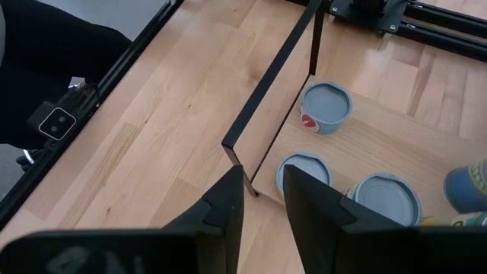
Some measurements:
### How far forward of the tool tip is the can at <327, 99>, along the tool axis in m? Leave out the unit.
0.230

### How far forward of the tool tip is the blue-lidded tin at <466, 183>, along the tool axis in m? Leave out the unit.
0.144

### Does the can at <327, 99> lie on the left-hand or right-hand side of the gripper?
right

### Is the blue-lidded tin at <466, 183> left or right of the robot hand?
right

